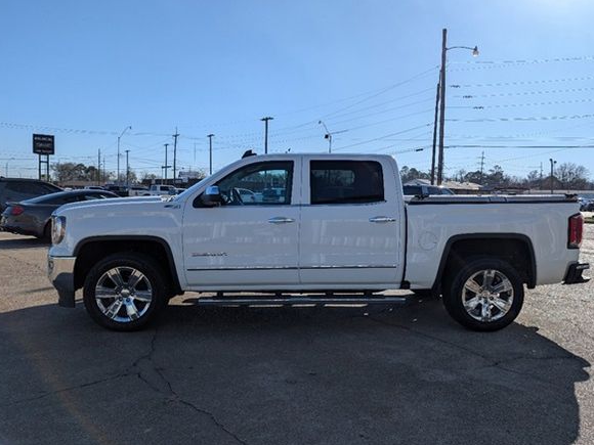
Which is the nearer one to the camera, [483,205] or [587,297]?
[483,205]

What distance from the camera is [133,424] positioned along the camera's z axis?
347 cm

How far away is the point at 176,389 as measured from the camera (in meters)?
4.06

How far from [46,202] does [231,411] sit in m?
11.6

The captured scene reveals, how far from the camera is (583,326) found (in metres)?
5.95

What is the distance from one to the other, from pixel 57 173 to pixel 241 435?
234 feet

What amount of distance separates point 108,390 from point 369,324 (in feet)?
10.0

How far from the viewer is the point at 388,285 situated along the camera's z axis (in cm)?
571

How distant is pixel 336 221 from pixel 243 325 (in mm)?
1630

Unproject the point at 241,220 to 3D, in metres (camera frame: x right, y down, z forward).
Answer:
(-0.59, -0.02, 5.53)

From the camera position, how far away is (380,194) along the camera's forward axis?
5711 mm

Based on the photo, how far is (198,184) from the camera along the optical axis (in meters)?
5.81

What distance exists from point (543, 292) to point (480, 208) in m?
3.12

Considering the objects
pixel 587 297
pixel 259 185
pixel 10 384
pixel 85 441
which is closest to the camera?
pixel 85 441

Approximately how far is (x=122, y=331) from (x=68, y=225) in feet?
4.16

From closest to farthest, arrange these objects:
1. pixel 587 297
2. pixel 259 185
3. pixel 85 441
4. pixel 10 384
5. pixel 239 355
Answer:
pixel 85 441
pixel 10 384
pixel 239 355
pixel 259 185
pixel 587 297

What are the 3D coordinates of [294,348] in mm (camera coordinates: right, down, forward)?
(-25, 1240, 5127)

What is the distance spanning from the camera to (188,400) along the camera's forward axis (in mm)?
3850

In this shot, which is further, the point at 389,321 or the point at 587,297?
the point at 587,297

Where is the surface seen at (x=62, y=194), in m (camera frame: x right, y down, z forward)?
(-6.18, -0.73, 13.88)

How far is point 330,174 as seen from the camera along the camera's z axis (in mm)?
5771

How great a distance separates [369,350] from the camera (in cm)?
506
